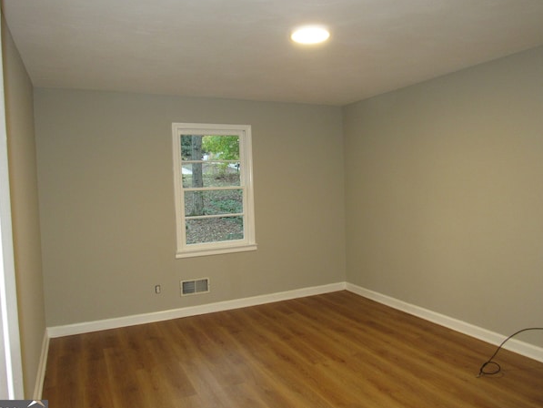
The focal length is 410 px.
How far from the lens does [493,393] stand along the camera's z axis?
2755mm

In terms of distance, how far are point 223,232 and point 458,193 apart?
257 cm

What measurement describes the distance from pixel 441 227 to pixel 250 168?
217 centimetres

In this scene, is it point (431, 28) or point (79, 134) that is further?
point (79, 134)

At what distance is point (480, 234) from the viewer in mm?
3614

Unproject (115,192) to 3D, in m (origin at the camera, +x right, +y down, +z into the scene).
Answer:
(-1.60, -0.12, 4.22)

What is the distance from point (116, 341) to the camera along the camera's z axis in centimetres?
388

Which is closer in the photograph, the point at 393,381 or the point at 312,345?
the point at 393,381

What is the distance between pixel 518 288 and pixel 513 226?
50cm

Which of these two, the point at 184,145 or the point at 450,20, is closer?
the point at 450,20

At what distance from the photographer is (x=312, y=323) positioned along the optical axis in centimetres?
423

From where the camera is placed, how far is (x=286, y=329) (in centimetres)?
410

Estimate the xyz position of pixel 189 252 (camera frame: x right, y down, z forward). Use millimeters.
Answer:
(-902, 536, 4549)

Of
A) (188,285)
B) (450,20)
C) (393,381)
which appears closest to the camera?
(450,20)

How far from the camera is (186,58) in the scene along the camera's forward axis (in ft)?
10.2

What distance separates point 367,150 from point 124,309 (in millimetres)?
3248

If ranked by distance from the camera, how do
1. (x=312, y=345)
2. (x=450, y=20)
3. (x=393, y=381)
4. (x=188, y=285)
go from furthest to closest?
(x=188, y=285)
(x=312, y=345)
(x=393, y=381)
(x=450, y=20)

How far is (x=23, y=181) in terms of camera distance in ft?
9.21

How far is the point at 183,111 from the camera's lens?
4468 mm

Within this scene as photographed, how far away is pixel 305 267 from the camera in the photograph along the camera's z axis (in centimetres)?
521

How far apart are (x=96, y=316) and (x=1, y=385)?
12.3 feet

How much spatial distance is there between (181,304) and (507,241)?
3254 mm

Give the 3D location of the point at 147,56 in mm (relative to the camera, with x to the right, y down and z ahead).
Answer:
(-906, -1082, 3022)
